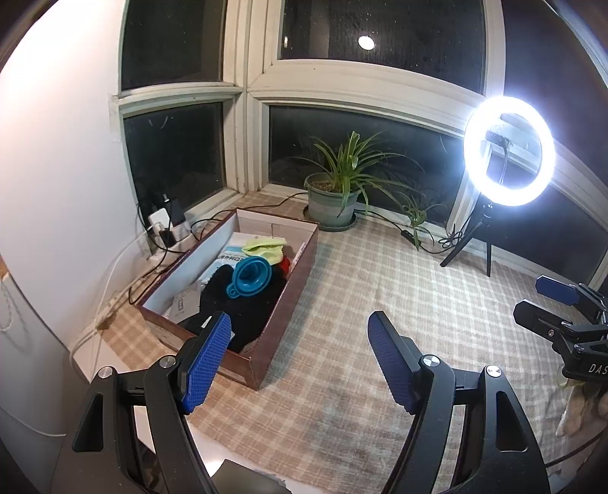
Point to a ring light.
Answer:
[507,152]

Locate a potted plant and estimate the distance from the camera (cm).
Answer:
[334,198], 55.2 cm

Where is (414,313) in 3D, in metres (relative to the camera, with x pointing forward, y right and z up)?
(0.407, 0.224, -0.119)

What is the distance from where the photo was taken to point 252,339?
11.57 inches

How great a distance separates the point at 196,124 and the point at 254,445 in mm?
715

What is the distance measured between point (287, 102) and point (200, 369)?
2.342ft

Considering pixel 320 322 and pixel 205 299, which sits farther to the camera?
pixel 320 322

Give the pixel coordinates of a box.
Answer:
(289,304)

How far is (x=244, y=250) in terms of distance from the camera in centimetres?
41.7

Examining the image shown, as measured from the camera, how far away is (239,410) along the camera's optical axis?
25.6cm

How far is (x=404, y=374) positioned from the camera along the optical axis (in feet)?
0.230

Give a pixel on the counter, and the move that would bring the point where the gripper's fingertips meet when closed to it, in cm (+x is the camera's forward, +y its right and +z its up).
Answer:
(380, 304), offset (29.3, 15.5, -6.5)

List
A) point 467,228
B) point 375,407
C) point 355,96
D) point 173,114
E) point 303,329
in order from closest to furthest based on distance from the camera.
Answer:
1. point 375,407
2. point 303,329
3. point 173,114
4. point 355,96
5. point 467,228

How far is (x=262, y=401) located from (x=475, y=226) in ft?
1.953

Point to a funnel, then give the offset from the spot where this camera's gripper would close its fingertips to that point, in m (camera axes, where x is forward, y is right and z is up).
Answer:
(249, 276), offset (0.224, -0.078, -0.001)

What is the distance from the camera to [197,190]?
0.638 metres

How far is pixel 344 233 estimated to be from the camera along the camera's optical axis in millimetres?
618

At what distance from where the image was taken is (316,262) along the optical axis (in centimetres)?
51.7

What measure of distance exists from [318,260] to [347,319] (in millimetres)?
168

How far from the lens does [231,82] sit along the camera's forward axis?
541mm

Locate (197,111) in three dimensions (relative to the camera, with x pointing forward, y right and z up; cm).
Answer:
(51.2, -28.3, 38.7)

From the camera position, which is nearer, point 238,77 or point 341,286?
point 341,286
